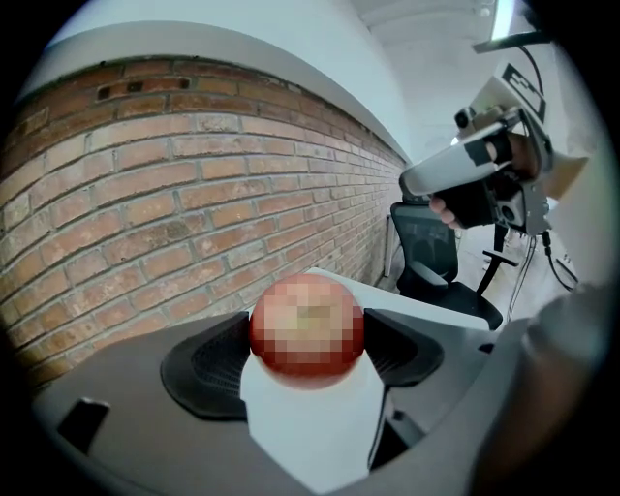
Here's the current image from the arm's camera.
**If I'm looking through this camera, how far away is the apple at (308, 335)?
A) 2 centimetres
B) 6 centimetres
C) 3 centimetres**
B

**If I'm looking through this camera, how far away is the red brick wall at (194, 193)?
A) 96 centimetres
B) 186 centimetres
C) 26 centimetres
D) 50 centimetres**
C

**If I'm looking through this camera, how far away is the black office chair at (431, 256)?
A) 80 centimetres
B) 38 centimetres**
A

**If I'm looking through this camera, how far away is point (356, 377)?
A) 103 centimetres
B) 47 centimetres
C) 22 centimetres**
C

